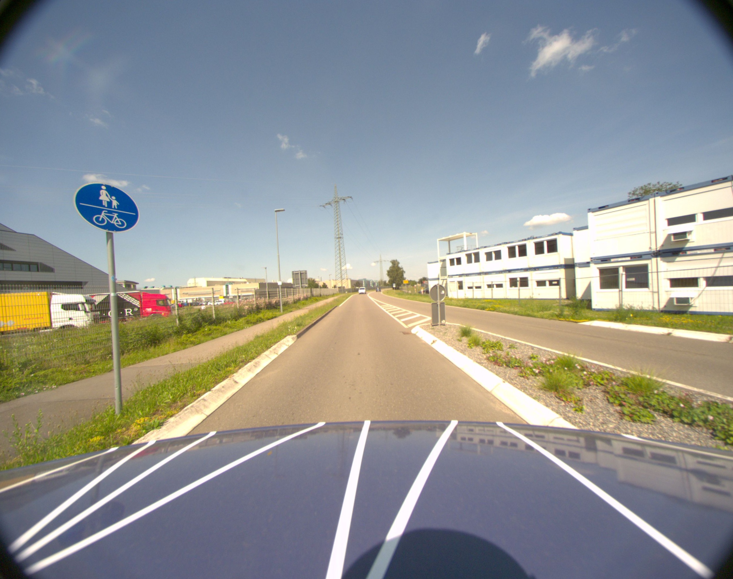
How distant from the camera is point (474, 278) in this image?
2835 cm

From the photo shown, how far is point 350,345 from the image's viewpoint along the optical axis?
7677 millimetres

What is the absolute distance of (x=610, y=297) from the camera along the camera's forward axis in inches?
532

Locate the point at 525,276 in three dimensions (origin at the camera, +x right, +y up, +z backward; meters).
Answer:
(14.45, 1.49, -23.66)

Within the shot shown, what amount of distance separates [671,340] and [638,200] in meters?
9.80

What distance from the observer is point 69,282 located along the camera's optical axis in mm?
60782

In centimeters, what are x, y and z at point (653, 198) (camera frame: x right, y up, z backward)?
(1325, 436, -1195)

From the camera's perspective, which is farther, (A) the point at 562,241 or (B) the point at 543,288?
(B) the point at 543,288

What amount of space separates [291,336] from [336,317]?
696 cm

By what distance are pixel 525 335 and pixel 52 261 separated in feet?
300

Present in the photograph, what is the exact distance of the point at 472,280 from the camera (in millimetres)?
28562

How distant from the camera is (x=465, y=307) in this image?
1707 centimetres

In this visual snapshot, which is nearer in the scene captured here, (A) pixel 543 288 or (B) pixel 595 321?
(B) pixel 595 321

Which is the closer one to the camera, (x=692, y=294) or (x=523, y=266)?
(x=692, y=294)

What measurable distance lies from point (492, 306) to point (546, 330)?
5.98 m

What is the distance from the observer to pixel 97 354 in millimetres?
6960

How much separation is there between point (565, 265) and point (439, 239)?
1784cm

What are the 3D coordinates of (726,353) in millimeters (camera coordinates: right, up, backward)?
(7422, -1266, -5321)

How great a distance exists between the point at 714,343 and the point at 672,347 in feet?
3.37

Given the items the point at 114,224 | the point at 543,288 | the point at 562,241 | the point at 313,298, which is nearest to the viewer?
the point at 114,224

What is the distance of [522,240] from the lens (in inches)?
929

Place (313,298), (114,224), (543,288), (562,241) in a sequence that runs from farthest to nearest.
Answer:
(313,298), (543,288), (562,241), (114,224)

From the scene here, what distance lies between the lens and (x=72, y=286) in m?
61.4
